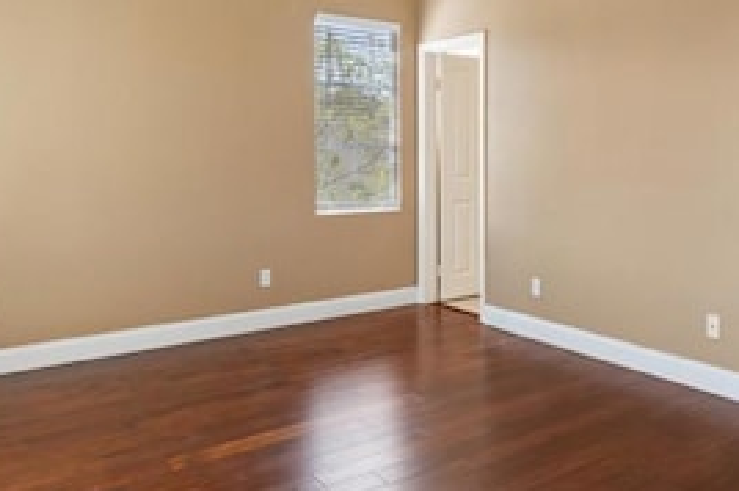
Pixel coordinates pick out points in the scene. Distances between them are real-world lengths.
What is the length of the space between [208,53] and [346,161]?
1286mm

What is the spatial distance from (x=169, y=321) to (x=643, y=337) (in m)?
3.02

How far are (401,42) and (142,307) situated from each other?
2721mm

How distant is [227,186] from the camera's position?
5.11 meters

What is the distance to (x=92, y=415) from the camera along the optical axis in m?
3.84

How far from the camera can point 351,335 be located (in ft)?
16.6

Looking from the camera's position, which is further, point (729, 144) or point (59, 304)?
point (59, 304)

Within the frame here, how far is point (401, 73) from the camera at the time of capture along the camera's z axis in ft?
18.6

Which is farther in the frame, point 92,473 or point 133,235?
point 133,235

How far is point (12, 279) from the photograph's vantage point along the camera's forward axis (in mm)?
4535

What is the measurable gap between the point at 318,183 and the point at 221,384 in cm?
181

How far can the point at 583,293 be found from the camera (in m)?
4.42

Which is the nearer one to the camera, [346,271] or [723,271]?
[723,271]

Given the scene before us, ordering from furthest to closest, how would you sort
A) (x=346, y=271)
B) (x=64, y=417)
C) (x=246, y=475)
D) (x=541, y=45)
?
(x=346, y=271) → (x=541, y=45) → (x=64, y=417) → (x=246, y=475)

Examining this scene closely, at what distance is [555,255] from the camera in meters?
4.60

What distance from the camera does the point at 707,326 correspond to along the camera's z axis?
364 centimetres

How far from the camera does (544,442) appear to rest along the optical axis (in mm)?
3165

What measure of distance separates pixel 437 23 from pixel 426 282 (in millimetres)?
2113

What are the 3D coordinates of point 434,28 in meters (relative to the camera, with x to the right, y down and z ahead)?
(0.54, -1.74, 5.50)

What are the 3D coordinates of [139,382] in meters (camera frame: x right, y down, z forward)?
(-1.21, 0.72, 4.30)

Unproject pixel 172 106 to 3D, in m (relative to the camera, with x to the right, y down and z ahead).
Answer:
(-1.24, -0.94, 4.84)

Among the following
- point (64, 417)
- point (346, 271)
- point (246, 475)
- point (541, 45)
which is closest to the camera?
point (246, 475)

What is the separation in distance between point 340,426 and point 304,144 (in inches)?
96.6
